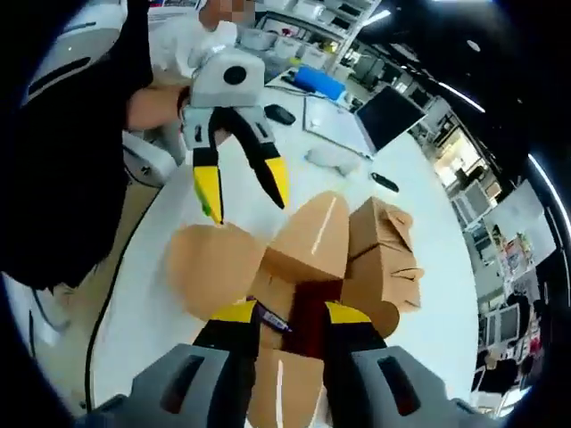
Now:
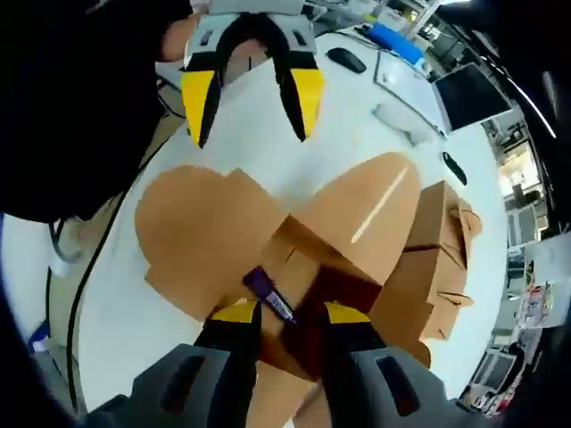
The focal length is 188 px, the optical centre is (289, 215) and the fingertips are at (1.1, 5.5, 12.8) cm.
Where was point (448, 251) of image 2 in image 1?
[388, 244]
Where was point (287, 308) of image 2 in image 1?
[281, 320]
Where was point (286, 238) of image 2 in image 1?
[266, 267]
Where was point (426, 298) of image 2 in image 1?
[382, 281]
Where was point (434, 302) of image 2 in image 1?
[390, 282]
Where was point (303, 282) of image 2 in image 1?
[286, 299]
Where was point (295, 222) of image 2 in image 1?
[272, 251]
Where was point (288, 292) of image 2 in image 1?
[277, 309]
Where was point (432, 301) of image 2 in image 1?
[388, 282]
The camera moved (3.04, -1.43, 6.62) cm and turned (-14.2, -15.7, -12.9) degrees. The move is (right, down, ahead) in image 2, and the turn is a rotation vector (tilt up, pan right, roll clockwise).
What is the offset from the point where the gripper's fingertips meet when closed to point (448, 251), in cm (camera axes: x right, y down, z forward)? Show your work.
In image 1: (388, 244)
Lens distortion: too large to triangulate
Estimated depth ≈ 15.9 cm
Right of the camera ≈ 18.6 cm
Down from the camera ≈ 4.2 cm
Offset = (right, down, depth) − fingertips = (18.6, 4.2, 15.9) − (1.1, 5.5, 12.8) = (17.5, -1.3, 3.1) cm
Between the fingers? no
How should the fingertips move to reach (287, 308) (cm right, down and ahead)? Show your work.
In image 1: (281, 320)
Lens distortion: too large to triangulate
Estimated depth ≈ 17.8 cm
Right of the camera ≈ -0.2 cm
Down from the camera ≈ 9.6 cm
Offset = (right, down, depth) − fingertips = (-0.2, 9.6, 17.8) − (1.1, 5.5, 12.8) = (-1.3, 4.1, 5.0) cm
Between the fingers? no
